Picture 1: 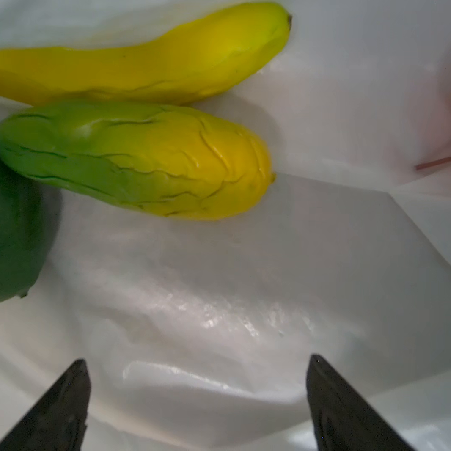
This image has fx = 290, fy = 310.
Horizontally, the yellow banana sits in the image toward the left.
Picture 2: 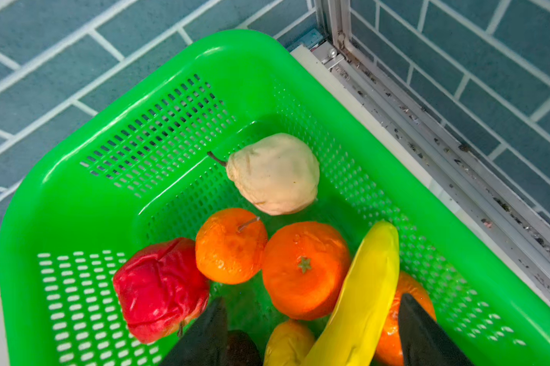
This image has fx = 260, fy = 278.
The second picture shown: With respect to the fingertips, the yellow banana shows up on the right side of the frame.
